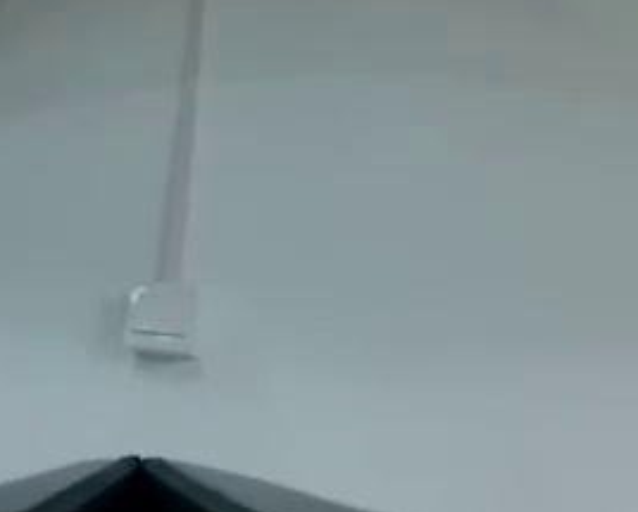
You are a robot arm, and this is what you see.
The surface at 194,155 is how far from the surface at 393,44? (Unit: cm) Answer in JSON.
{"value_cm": 49.2}
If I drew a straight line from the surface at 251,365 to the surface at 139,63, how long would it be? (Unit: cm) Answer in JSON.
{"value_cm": 66.1}
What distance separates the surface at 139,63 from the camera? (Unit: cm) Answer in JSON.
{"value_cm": 65.4}
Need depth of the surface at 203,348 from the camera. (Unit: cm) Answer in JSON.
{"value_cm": 42.1}
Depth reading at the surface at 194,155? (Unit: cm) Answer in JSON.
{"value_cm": 54.9}
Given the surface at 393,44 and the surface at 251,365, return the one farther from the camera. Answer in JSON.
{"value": "surface at 393,44"}
